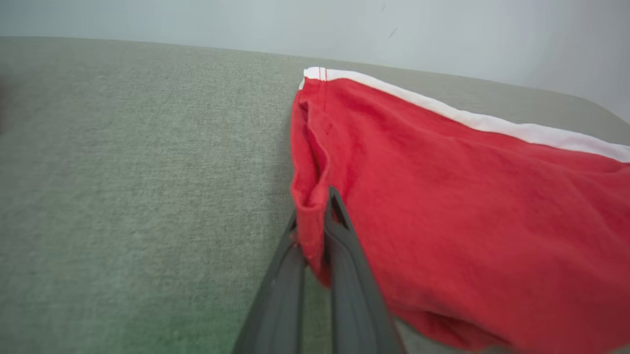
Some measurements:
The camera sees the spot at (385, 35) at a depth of 419 millimetres.
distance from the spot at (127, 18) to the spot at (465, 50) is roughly 593 millimetres
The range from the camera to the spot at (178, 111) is 152 millimetres.
